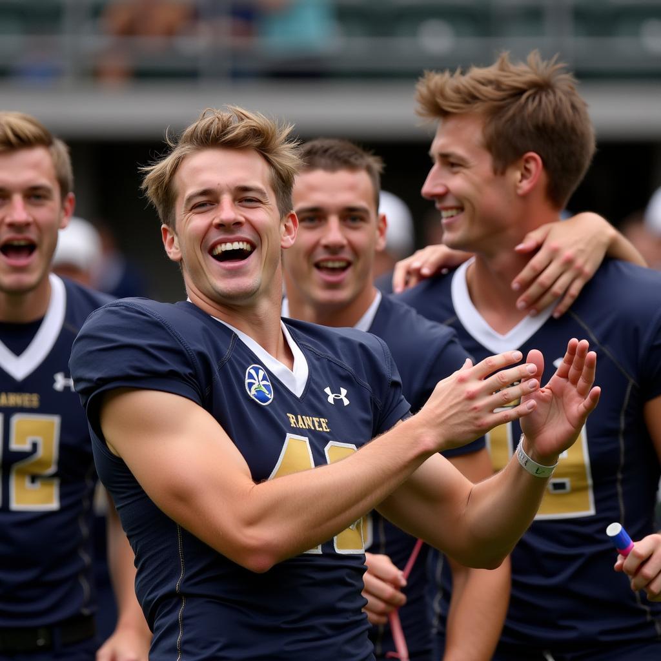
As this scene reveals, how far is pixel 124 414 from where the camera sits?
545cm

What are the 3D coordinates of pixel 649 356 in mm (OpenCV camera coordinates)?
(1014, 83, 7410)

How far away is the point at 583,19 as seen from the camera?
92.8 feet

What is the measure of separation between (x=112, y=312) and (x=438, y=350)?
2.23 m

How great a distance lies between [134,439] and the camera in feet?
17.8

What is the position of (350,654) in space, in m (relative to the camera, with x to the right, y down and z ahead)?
(0.05, 0.78, 5.61)

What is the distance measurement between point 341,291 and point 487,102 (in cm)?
88

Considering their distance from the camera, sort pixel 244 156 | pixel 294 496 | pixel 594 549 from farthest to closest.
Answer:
pixel 594 549 > pixel 244 156 > pixel 294 496

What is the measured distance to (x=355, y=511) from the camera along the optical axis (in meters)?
5.34

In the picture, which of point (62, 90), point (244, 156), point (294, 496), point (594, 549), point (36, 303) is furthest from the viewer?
point (62, 90)

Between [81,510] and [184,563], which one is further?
[81,510]

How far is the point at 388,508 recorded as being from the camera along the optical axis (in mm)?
6473

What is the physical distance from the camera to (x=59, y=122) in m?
27.3

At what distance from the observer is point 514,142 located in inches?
319

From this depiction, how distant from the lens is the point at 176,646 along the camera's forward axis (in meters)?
5.45

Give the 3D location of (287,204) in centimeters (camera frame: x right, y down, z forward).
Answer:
(-12, -36, 666)

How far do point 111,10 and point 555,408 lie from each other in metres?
22.3

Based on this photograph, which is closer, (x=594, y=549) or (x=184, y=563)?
(x=184, y=563)

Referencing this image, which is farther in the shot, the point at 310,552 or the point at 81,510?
the point at 81,510

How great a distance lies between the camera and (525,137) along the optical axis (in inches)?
320

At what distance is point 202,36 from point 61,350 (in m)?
18.8

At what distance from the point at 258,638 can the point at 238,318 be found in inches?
42.2

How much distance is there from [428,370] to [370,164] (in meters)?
1.62
